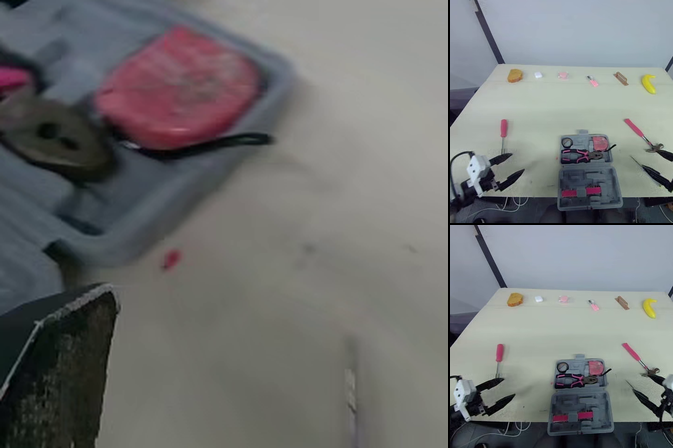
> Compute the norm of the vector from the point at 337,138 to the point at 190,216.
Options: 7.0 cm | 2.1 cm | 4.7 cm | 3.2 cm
7.0 cm
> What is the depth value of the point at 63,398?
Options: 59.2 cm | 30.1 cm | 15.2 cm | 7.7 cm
7.7 cm
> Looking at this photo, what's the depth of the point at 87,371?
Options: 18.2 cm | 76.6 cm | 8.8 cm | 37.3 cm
8.8 cm
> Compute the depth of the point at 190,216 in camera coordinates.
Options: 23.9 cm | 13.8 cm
23.9 cm
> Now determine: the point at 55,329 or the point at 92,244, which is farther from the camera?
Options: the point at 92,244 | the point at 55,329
the point at 92,244
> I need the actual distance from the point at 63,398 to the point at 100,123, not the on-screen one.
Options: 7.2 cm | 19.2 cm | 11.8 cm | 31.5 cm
19.2 cm
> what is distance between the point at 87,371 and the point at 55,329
1.4 cm
